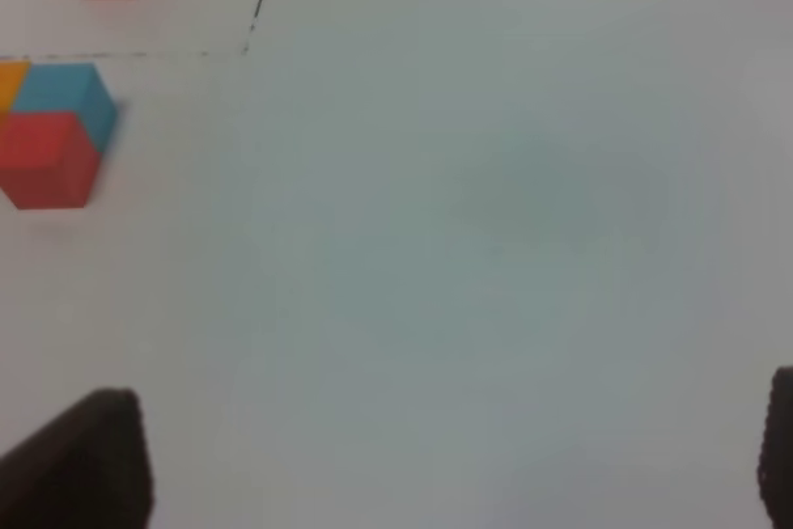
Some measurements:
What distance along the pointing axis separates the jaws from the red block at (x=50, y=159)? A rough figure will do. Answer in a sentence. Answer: Looking down the gripper's axis, the fingertips are behind the red block at (x=50, y=159) by 12 inches.
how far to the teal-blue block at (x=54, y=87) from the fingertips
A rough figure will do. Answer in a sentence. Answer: From the fingertips, the distance to the teal-blue block at (x=54, y=87) comes to 16 inches.
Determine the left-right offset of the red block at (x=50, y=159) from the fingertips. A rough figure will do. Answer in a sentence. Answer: The horizontal offset in the image from the tool tip to the red block at (x=50, y=159) is 8 inches to the left.
